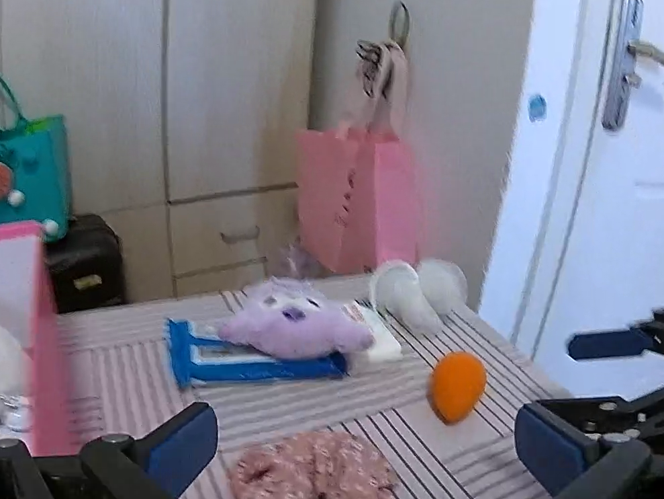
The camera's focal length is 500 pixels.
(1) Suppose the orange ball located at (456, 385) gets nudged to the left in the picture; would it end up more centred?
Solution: yes
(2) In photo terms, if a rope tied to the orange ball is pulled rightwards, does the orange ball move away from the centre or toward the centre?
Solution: away from the centre
